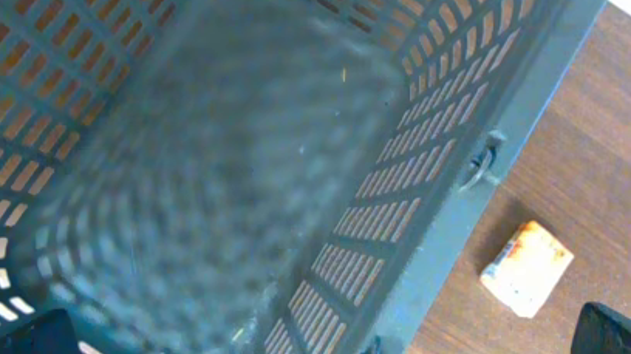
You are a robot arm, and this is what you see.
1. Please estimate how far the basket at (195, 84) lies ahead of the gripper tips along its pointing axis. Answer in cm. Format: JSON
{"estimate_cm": 39.1}
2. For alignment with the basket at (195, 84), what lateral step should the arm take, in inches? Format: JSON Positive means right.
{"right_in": -5.1}
